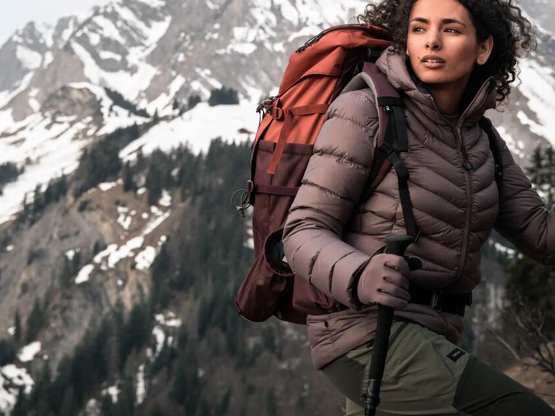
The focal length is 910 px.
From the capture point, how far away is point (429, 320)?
3161mm

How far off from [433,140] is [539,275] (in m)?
31.3

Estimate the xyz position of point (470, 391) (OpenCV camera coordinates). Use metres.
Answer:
(0.62, 0.59, 2.96)

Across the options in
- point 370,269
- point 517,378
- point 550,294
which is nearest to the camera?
point 370,269

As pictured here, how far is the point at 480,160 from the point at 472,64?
366 mm

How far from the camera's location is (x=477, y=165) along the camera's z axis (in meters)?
3.42

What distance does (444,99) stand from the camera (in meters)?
3.46

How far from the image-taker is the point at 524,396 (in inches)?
119

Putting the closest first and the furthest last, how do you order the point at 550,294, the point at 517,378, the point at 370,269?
1. the point at 370,269
2. the point at 517,378
3. the point at 550,294

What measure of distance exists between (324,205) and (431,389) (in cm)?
69

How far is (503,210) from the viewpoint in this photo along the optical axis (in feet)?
12.4

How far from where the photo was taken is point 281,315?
3.54 m

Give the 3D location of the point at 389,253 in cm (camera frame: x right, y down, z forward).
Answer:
(35, 14, 284)

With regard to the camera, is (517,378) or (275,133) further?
(517,378)

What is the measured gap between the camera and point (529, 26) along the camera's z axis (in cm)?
385

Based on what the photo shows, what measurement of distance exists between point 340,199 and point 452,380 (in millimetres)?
684

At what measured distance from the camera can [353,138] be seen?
10.2ft

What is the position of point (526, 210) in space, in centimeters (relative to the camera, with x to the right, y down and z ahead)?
(101, 1, 375)

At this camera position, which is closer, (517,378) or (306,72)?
(306,72)

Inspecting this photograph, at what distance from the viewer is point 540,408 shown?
3.01m

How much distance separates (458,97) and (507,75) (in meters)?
0.39

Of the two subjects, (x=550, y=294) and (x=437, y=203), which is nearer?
(x=437, y=203)

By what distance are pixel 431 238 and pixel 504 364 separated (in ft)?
52.3
